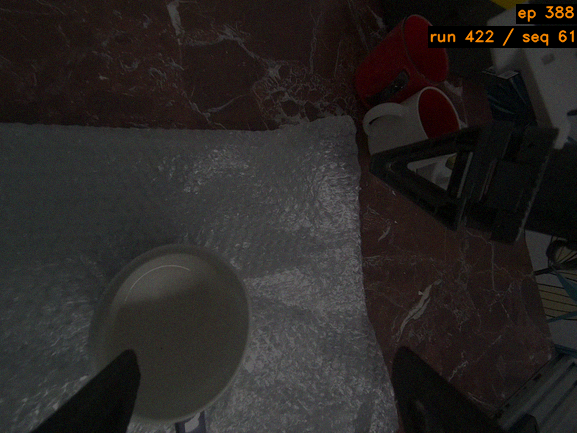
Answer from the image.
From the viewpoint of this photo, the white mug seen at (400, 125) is 32.6 cm away.
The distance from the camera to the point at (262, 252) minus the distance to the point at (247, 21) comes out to -4.9 cm.
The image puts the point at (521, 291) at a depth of 53.5 cm.
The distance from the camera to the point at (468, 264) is 45.9 cm.
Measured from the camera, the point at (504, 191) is 16.7 cm away.
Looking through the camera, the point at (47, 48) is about 19.9 cm away.
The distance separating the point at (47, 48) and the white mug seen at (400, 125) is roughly 36.6 cm.
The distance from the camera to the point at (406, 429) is 9.1 cm.
